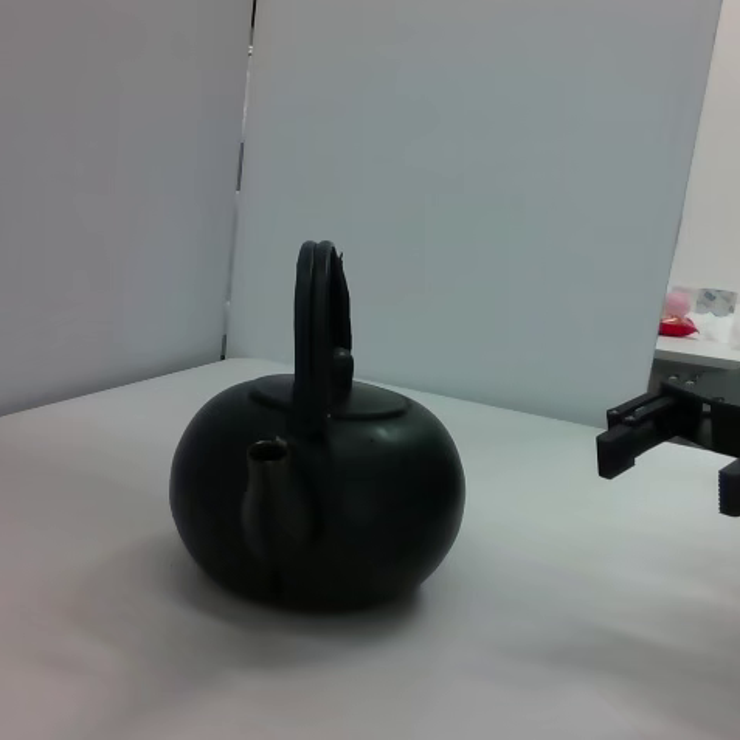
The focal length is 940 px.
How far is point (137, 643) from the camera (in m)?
0.364
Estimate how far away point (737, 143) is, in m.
2.015
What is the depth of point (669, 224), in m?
0.765
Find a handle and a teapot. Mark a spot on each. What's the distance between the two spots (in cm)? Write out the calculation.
Handle: pixel (325, 366), depth ≈ 38.2 cm
Teapot: pixel (318, 483), depth ≈ 36.5 cm
Offset in the image plane ≈ 4.5 cm
Depth offset = 38.2 − 36.5 = 1.7 cm
Straight-line distance = √(offset in the image plane² + depth offset²) = √(4.5² + 1.7²) = 4.8 cm
